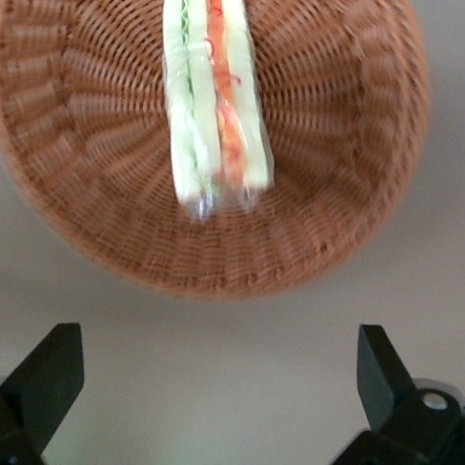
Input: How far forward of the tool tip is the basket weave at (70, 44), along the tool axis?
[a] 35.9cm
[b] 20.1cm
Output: b
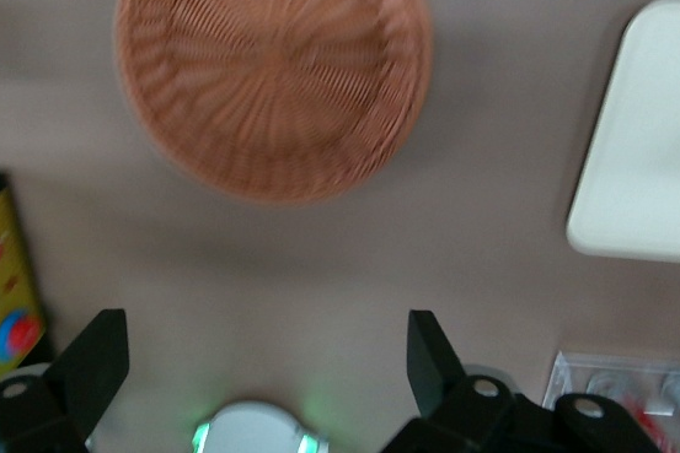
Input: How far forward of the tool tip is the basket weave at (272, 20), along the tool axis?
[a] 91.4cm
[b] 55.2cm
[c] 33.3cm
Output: c
